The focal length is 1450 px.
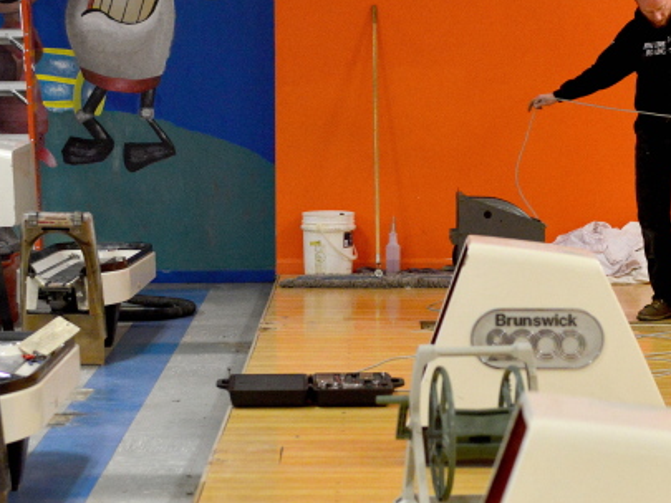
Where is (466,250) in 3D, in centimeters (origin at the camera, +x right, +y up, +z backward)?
(40, 0, -443)

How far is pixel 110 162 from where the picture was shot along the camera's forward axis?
833 centimetres

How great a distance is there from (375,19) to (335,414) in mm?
3292

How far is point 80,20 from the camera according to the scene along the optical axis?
8.20m

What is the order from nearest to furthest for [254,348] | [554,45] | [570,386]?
[570,386], [254,348], [554,45]

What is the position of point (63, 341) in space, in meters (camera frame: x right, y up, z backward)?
(-0.86, -0.29, -4.65)

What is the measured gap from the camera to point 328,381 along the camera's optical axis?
16.7 feet

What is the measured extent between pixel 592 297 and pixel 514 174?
356 centimetres

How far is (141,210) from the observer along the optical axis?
8352 mm

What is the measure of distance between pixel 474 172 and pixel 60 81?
2.40 m

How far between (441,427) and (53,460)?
1730 millimetres

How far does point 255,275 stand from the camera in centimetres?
842

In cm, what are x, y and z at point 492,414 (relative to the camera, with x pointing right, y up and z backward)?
(44, -45, -402)

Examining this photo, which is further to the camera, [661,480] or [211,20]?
[211,20]

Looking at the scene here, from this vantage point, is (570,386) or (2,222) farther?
(2,222)

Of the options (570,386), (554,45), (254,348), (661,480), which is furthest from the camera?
(554,45)

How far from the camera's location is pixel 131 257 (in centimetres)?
670

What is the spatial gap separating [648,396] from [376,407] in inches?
43.3

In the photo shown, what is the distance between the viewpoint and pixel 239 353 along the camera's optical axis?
652 centimetres

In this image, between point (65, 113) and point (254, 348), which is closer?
point (254, 348)

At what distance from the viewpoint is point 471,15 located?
25.5 feet

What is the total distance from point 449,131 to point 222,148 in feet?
4.41

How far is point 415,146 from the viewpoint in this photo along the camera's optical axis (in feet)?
25.9
